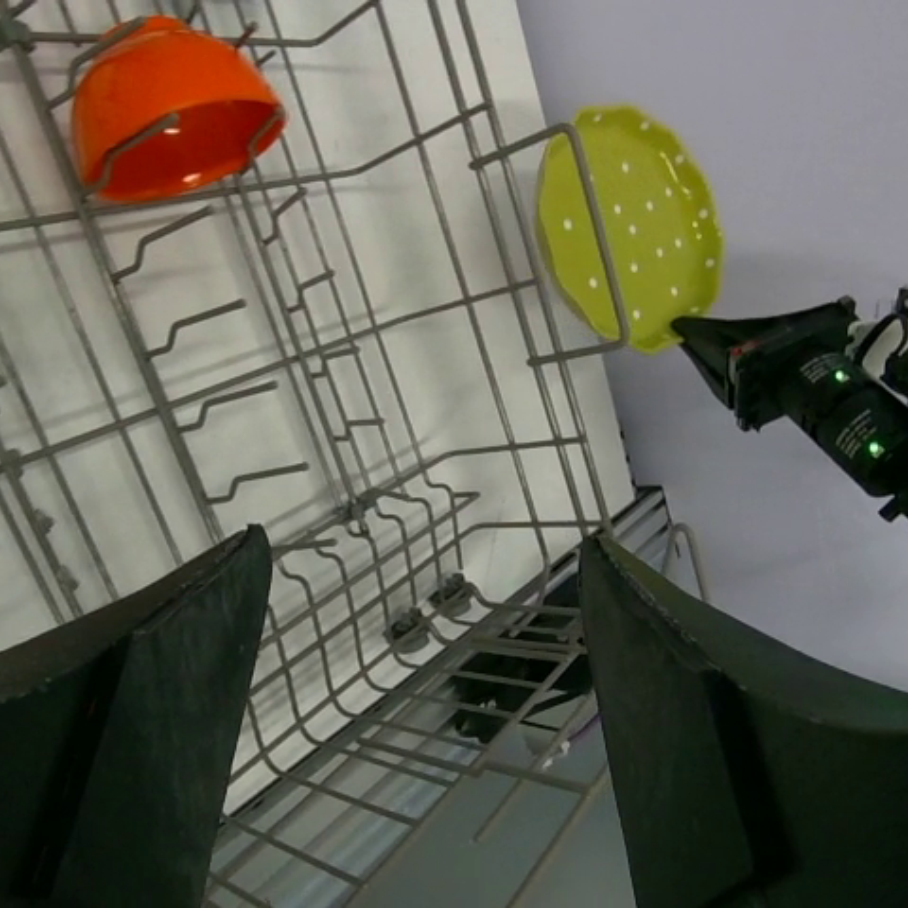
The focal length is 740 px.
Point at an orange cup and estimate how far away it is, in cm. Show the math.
Position in the image: (165, 70)
Edges: (82, 177), (245, 57)
Apparent span = √((245 - 82)² + (177 - 57)²) = 202 px
Physical span ≈ 10.1 cm
Depth = focal length · physical span / apparent span = 740 · 10.1 / 202 = 37.0 cm
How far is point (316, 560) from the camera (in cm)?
49.6
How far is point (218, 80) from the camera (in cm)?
35.3
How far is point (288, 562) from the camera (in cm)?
47.9
